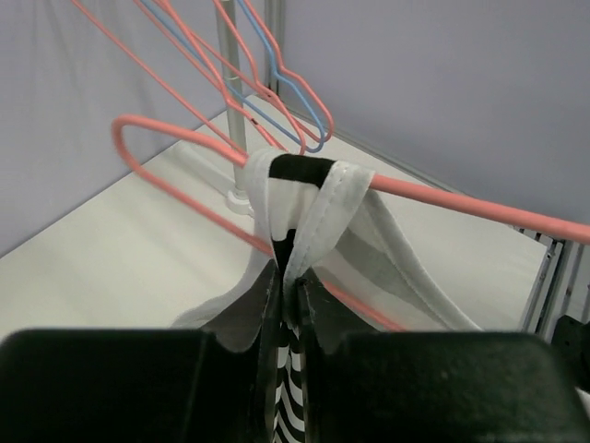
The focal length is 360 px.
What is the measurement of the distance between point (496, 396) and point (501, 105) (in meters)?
0.719

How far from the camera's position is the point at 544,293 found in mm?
594

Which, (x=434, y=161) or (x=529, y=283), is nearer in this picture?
(x=529, y=283)

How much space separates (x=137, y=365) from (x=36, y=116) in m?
0.604

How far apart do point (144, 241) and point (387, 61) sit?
56.3 cm

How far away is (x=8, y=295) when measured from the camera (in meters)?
0.525

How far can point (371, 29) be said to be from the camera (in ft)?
2.221

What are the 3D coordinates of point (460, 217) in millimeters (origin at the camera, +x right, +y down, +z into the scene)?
(311, -14, 677)

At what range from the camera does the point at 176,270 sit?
567mm

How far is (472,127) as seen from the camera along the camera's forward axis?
0.678 meters

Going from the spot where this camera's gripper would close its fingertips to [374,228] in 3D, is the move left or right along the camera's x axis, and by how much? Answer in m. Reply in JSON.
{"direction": "right", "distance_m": 0.031}

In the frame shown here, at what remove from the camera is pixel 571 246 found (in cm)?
65.2

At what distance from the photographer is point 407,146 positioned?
31.11 inches

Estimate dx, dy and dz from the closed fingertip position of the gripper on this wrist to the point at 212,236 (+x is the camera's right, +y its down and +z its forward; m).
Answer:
(-0.140, 0.001, 0.461)

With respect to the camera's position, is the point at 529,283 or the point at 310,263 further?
the point at 529,283

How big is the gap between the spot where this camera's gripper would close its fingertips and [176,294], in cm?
44.1

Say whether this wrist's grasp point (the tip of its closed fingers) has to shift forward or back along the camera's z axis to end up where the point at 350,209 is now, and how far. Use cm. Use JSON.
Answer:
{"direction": "back", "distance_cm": 3.3}

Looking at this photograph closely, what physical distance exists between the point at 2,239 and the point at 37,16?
12.97 inches

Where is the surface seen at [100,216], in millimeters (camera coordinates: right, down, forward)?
(-340, -15, 622)

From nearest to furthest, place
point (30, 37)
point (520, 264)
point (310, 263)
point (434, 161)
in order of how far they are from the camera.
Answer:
point (310, 263), point (30, 37), point (520, 264), point (434, 161)

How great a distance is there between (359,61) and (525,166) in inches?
15.04

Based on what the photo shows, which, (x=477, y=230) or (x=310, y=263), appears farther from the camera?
(x=477, y=230)

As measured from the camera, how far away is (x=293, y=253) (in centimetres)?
12.0

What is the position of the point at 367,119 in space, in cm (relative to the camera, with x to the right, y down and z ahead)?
(16.0, -23.8, 81.1)

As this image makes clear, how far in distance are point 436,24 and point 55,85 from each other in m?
0.602

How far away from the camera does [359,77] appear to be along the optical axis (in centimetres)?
75.6

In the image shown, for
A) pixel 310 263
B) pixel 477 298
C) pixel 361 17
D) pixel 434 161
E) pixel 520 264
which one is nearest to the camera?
pixel 310 263
